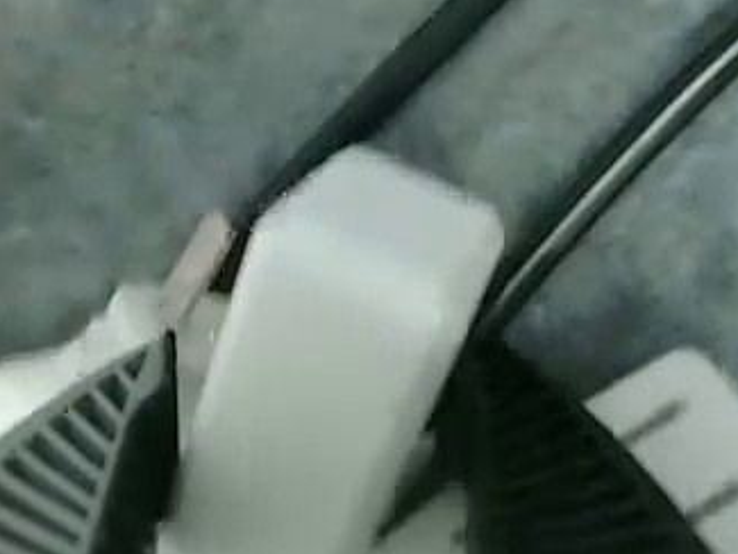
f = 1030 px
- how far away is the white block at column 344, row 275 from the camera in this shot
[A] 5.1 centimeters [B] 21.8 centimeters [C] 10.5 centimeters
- C
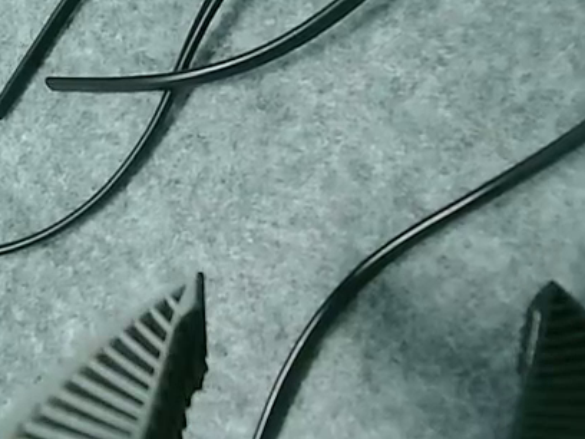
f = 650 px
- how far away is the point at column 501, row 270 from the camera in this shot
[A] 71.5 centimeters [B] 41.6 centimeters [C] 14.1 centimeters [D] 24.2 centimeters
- C
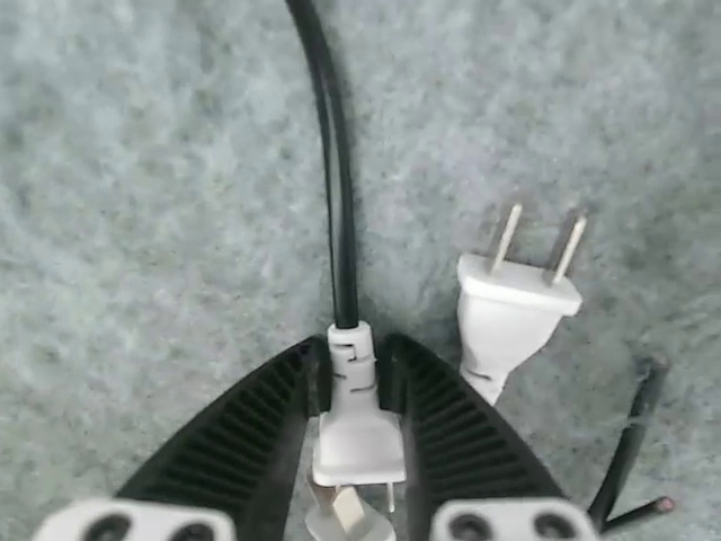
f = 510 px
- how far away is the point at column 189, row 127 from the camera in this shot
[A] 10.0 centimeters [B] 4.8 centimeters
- A
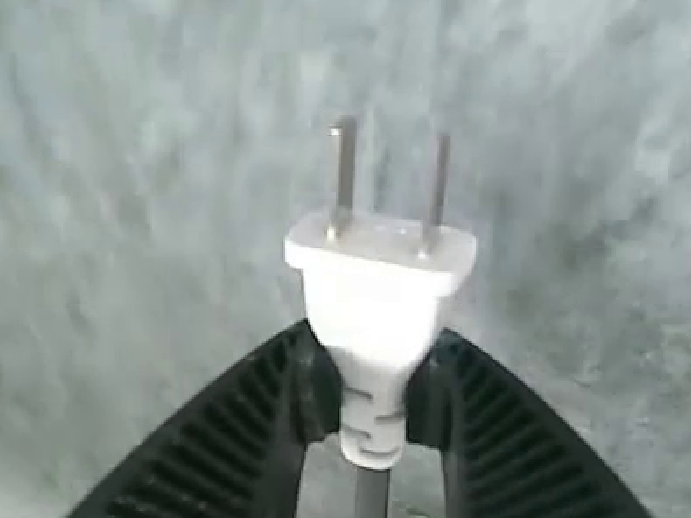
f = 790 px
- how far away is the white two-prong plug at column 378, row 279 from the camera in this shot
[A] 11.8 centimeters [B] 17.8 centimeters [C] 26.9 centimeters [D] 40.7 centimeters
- A
